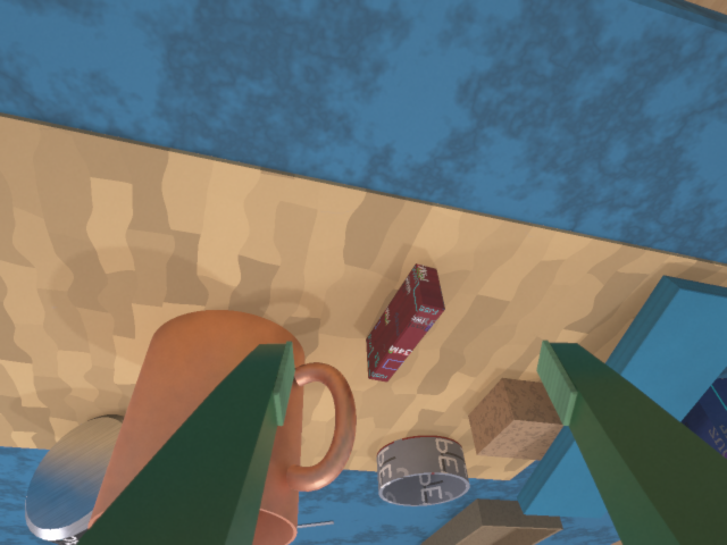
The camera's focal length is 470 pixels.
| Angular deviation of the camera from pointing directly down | 46° |
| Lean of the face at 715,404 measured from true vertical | 0° |
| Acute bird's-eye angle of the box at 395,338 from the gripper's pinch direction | 67° |
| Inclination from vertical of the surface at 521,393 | 0° |
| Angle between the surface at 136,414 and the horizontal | 89° |
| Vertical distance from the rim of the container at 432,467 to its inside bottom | 2.6 cm |
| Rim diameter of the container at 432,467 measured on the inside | 6.4 cm |
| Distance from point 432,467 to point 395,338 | 16.1 cm |
